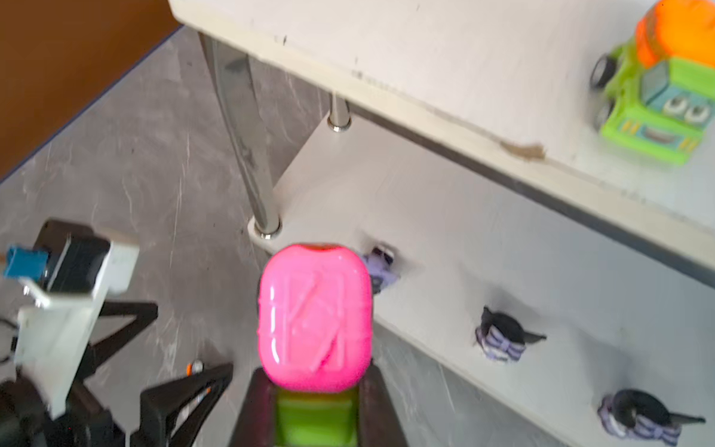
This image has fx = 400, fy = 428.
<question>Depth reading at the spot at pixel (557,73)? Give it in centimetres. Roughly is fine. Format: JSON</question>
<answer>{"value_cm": 17}</answer>
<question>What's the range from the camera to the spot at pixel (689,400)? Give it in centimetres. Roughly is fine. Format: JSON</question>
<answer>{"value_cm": 41}</answer>
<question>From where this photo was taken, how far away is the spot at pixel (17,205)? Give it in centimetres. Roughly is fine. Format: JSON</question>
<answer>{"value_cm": 49}</answer>
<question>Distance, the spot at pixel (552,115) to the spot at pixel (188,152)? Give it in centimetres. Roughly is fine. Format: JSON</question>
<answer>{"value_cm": 50}</answer>
